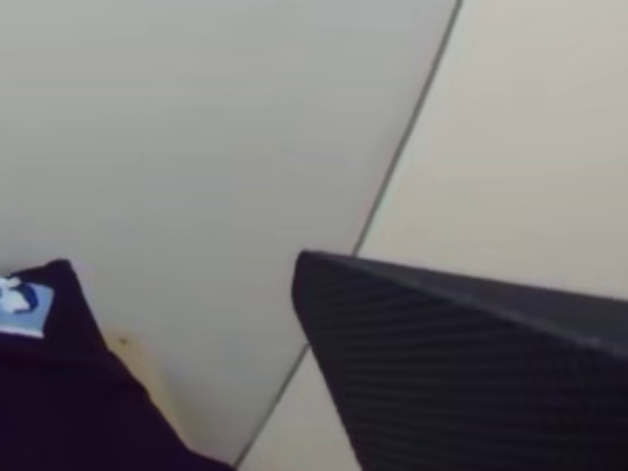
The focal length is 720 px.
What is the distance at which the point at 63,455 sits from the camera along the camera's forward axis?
0.393 meters

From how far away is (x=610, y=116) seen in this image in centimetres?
103.7

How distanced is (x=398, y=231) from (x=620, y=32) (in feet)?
1.480

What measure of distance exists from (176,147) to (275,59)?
5.06 inches

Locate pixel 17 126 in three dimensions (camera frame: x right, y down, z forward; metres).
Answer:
(-0.257, -0.093, 0.584)

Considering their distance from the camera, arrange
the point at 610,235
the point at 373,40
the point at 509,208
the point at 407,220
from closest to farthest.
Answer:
the point at 373,40 < the point at 407,220 < the point at 509,208 < the point at 610,235

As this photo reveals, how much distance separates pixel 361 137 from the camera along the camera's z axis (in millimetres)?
791

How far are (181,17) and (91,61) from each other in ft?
0.299

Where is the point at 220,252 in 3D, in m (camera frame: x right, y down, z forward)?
(-0.099, 0.018, 0.768)

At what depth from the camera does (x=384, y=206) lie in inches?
33.78

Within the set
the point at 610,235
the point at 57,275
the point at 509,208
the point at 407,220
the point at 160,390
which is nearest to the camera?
the point at 57,275

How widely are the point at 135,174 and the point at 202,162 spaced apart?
0.069 m

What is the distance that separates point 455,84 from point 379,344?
2.537 feet

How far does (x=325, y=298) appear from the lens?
0.105 meters

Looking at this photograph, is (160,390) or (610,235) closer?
(160,390)

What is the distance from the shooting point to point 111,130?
0.633 metres

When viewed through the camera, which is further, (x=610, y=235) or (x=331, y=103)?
(x=610, y=235)

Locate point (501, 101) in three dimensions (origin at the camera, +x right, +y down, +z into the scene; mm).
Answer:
(242, -155, 882)

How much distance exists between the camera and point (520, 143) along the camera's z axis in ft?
3.084

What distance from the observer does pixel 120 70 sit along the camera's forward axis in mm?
608

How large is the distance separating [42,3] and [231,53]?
0.188 meters

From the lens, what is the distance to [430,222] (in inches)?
36.03

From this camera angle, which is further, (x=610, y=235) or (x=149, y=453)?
(x=610, y=235)
